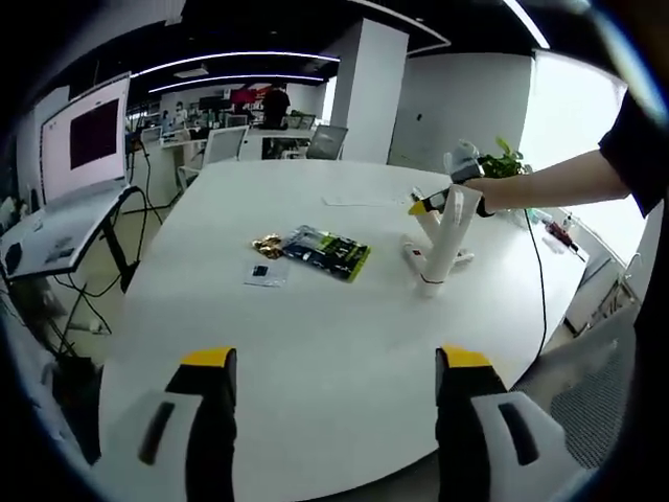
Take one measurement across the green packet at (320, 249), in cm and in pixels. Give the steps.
Physical size ≈ 15.5 cm
Opposite edges: (287, 236), (361, 265)
Apparent size = sqrt((361 - 287)^2 + (265 - 236)^2) = 79 px
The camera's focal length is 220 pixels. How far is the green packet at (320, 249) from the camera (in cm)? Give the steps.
Depth = focal length * physical size / apparent size = 220 * 15.5 / 79 = 43.2 cm
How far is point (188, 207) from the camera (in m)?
0.501
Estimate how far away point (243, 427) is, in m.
0.149
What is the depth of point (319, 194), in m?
0.658
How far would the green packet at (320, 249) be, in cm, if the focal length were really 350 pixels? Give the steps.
Depth = focal length * physical size / apparent size = 350 * 15.5 / 79 = 68.7 cm
